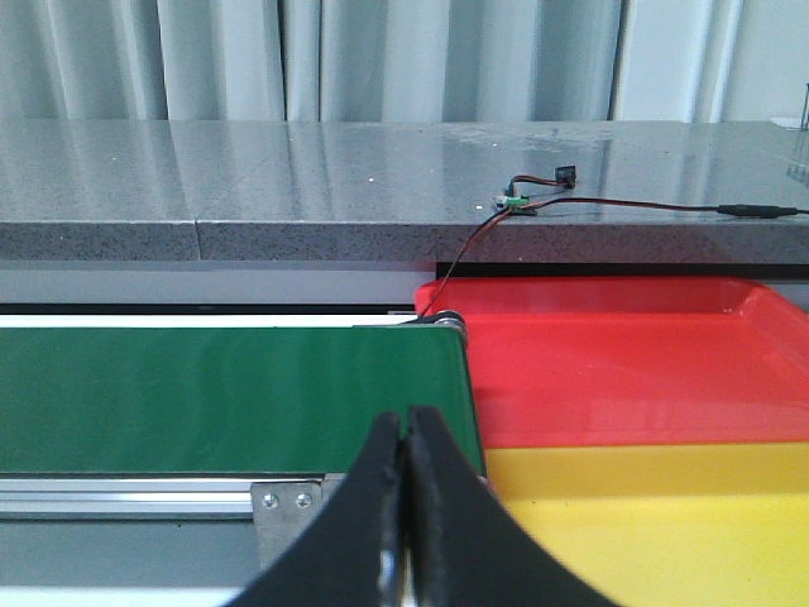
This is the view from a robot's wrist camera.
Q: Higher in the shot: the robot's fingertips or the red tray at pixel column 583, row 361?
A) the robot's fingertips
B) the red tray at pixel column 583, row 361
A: B) the red tray at pixel column 583, row 361
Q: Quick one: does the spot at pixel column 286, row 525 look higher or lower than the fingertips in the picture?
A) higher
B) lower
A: B) lower
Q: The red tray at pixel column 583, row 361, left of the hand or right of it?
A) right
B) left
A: A) right
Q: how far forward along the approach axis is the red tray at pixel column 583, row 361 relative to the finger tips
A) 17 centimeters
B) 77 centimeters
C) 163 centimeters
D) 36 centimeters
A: D) 36 centimeters
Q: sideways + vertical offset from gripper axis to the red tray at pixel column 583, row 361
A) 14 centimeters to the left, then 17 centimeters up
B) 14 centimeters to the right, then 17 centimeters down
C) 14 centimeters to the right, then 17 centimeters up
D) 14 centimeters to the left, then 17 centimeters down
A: B) 14 centimeters to the right, then 17 centimeters down
